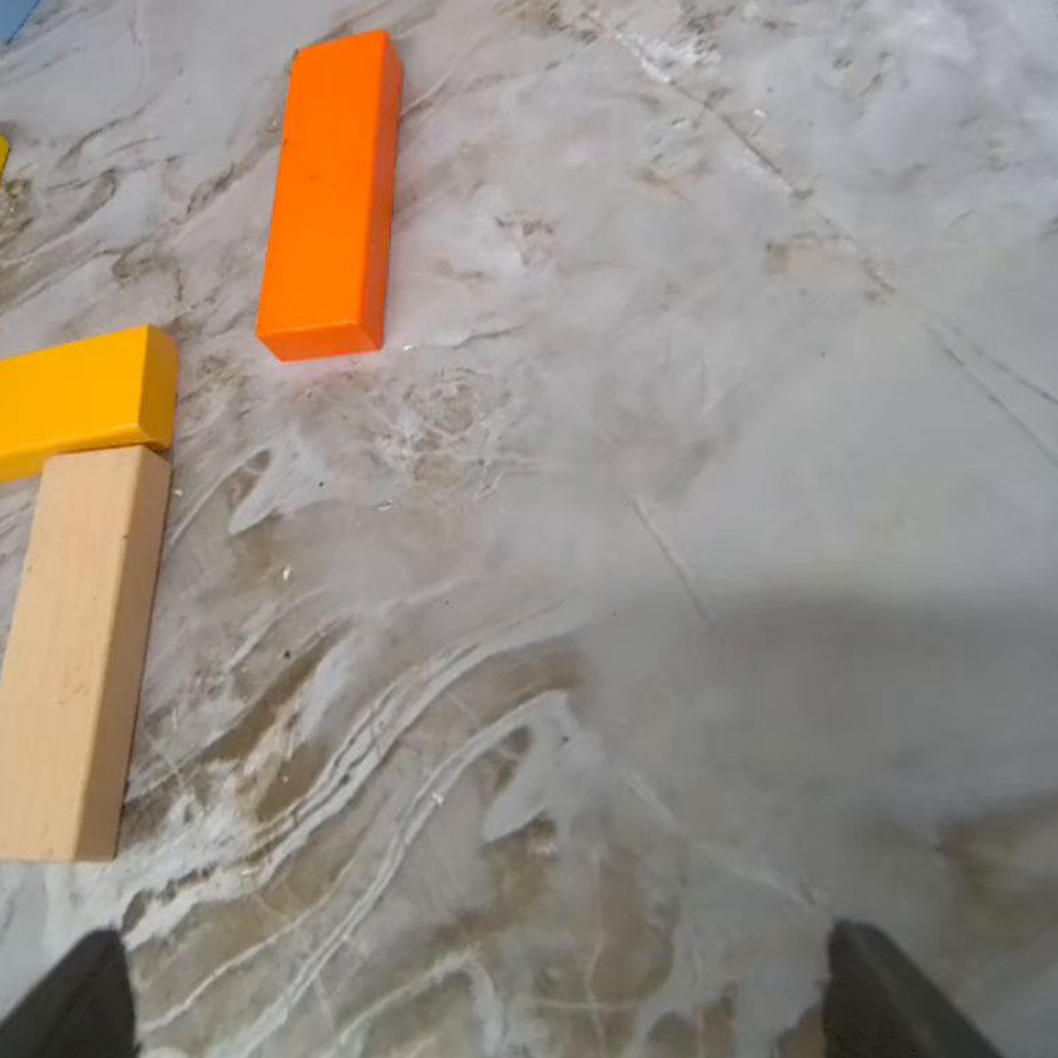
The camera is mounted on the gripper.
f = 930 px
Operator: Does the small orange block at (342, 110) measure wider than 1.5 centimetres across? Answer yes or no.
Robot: Yes
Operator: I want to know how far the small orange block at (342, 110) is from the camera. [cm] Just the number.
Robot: 24.9
